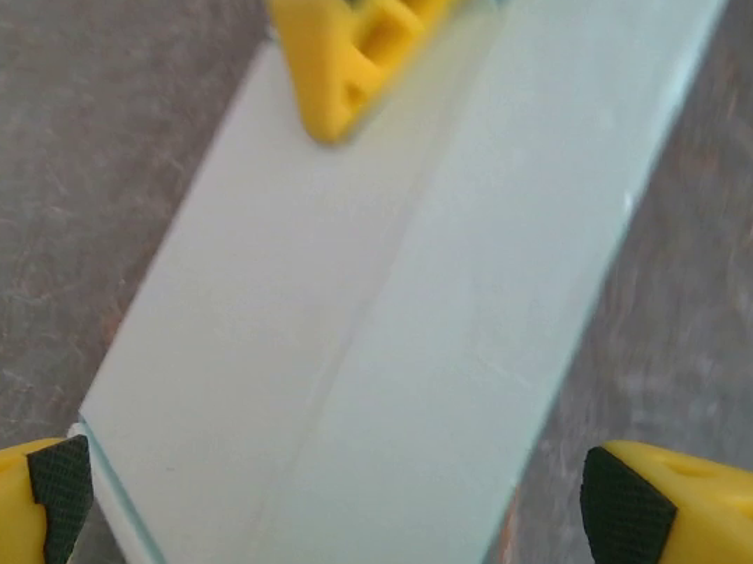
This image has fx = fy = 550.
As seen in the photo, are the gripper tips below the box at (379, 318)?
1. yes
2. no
1.
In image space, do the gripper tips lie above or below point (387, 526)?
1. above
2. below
1.
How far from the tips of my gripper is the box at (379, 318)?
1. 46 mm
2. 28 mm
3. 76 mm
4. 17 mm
2.
